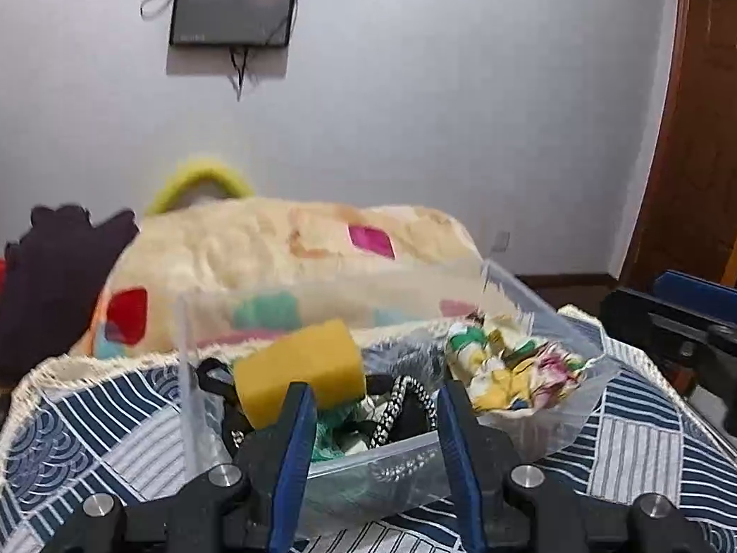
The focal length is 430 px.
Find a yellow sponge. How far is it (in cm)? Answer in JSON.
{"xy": [302, 369], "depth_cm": 20.4}
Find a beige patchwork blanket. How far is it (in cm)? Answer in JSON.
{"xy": [295, 252], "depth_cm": 72.0}
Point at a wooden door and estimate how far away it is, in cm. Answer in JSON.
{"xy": [716, 125], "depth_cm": 151.3}
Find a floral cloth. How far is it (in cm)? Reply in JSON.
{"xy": [513, 369], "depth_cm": 22.3}
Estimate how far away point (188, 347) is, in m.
0.243
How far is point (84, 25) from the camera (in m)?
1.002
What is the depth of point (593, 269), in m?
2.291
